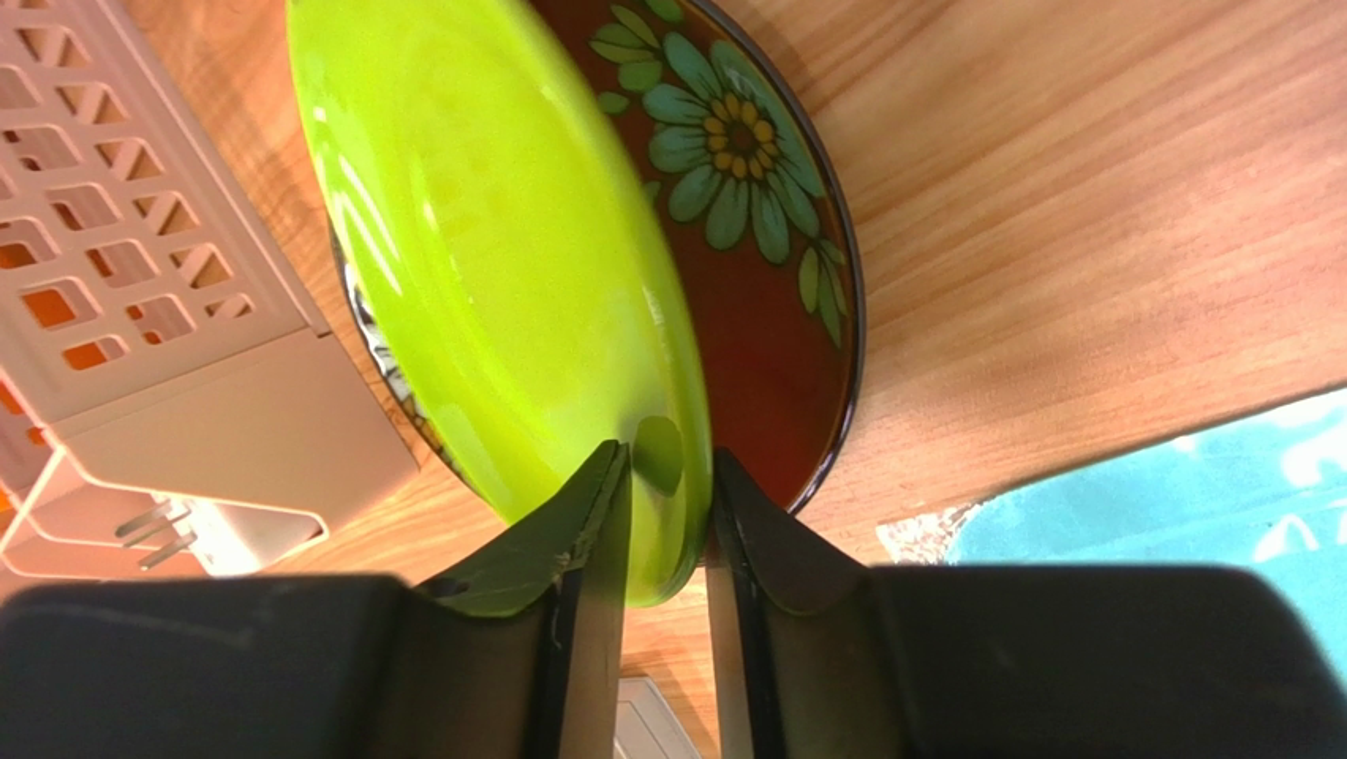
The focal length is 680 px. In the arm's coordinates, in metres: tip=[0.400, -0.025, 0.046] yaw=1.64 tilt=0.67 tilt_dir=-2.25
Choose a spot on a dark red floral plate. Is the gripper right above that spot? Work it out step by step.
Dark red floral plate: pixel (759, 269)
Where the gripper would land: (732, 391)
Gap right in the picture ≈ 0.013 m
Gap up in the picture ≈ 0.039 m
Picture right, in the arm's axes = (cos(yaw), sin(yaw)) = (cos(1.64), sin(1.64)) = (-0.069, 0.998)
Picture up, in the arm's axes = (-sin(yaw), cos(yaw)) = (-0.998, -0.069)
Move = gap right × picture right + gap up × picture up = 0.013 × (-0.069, 0.998) + 0.039 × (-0.998, -0.069) = (-0.040, 0.010) m
New position = tip + move = (0.400, -0.025) + (-0.040, 0.010) = (0.360, -0.015) m
Distance to move = √((-0.040)² + 0.010²) = 0.041 m
Lined up (within 0.02 m)? 0.041 ≥ 0.02, so no
